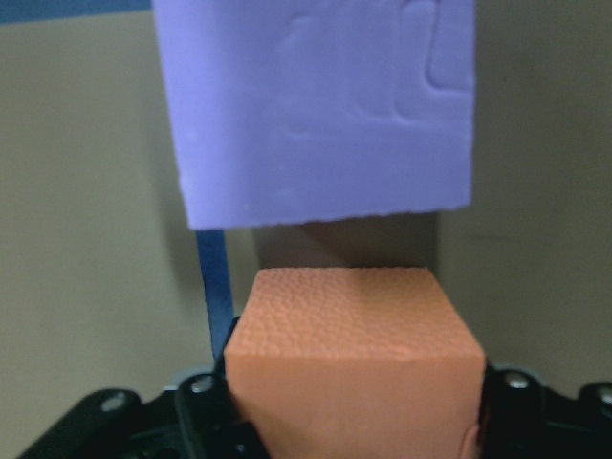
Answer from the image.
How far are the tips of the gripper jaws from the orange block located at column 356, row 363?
0.057 meters
